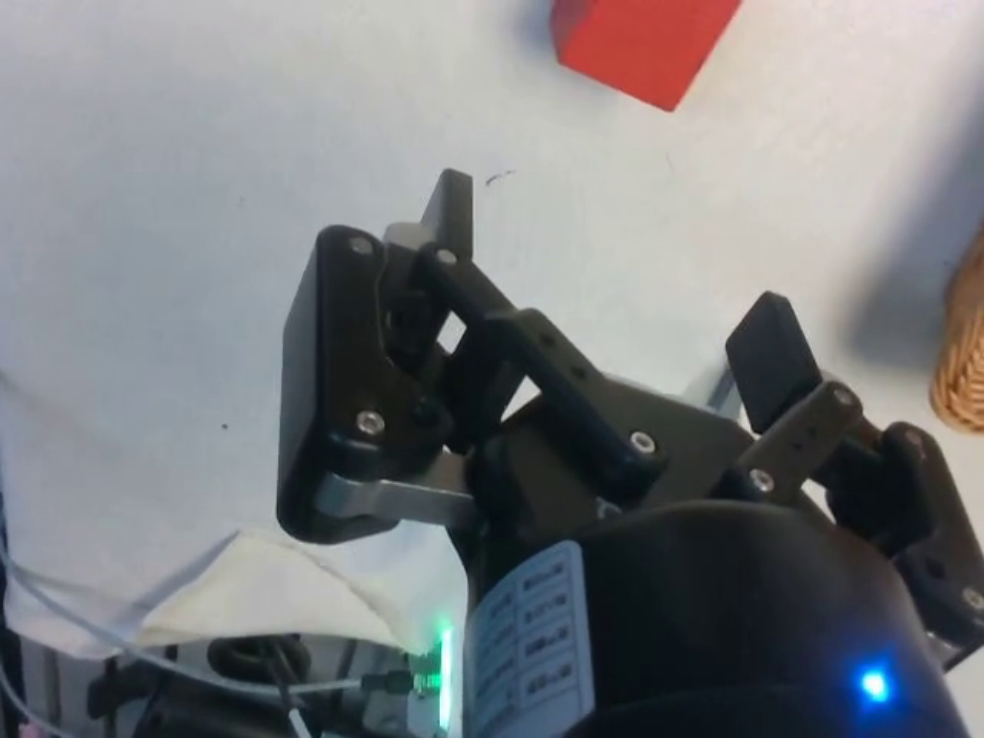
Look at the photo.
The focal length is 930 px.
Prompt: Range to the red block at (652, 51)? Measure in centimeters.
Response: 34.4 centimeters.

